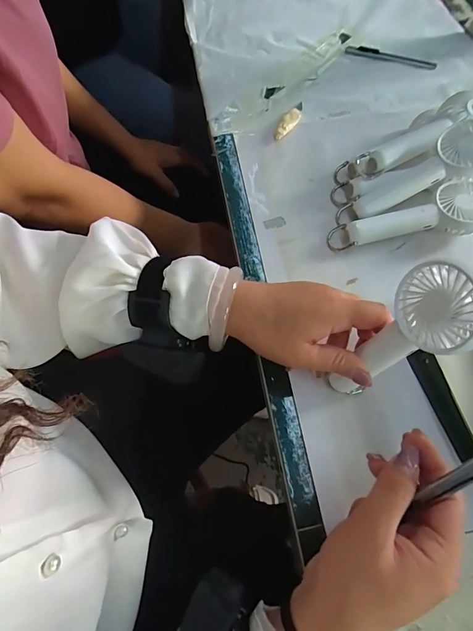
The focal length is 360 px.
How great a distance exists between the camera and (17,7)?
1.043 ft

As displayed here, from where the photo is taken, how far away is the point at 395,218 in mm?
373

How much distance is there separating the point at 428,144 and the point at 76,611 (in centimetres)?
48.6

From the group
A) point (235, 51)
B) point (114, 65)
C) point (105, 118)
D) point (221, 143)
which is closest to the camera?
point (221, 143)

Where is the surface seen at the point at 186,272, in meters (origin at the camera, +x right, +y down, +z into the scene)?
(-0.038, -0.033, 0.276)

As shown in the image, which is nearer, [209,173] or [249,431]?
[209,173]

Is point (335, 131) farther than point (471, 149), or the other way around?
point (335, 131)

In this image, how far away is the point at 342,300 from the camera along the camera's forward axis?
267 mm

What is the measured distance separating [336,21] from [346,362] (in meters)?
0.57

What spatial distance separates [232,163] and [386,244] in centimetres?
20.1

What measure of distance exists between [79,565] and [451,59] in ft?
2.32

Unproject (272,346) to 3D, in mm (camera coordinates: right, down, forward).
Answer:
(27, 24, 275)

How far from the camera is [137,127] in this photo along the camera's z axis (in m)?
0.82

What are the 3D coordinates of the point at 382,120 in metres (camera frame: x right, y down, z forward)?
(0.186, -0.249, 0.464)

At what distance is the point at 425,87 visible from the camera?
0.49 meters

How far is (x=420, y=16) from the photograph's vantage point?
0.55 metres

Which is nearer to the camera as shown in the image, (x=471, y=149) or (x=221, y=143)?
(x=471, y=149)

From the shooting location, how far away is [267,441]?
99.1 centimetres

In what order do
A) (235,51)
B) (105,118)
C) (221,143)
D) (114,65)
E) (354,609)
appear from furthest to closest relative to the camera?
(114,65), (105,118), (235,51), (221,143), (354,609)

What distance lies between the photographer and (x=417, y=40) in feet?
1.73

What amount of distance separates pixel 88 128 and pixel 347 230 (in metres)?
0.47

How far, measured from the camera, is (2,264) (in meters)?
0.28

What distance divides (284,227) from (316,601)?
31.8cm
